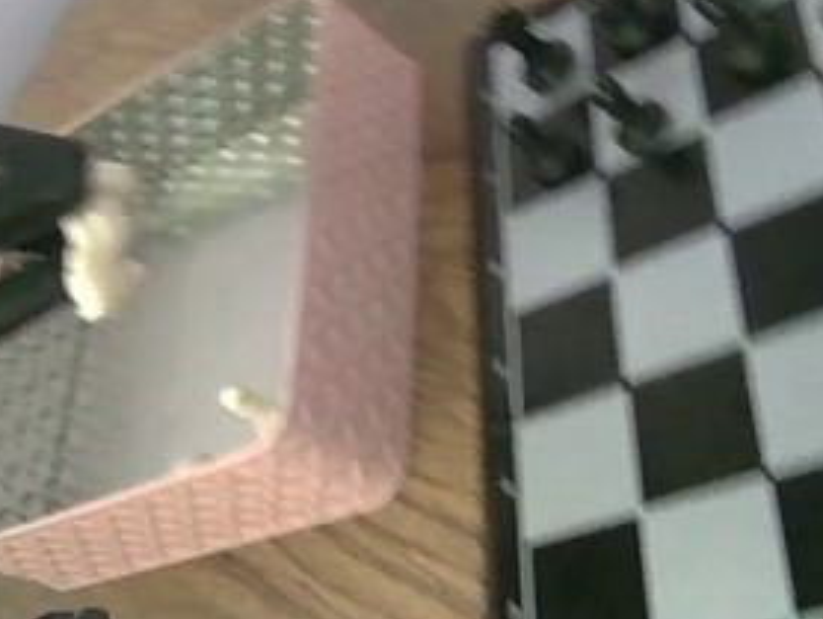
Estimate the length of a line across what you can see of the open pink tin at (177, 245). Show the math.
True size ~ 18.2 cm
Edge pixels: (166, 565), (185, 53)
Apparent size = sqrt((185 - 166)**2 + (565 - 53)**2) = 512 px
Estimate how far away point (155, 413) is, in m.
0.425
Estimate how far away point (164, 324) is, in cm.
44.6
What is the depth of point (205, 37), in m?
0.531
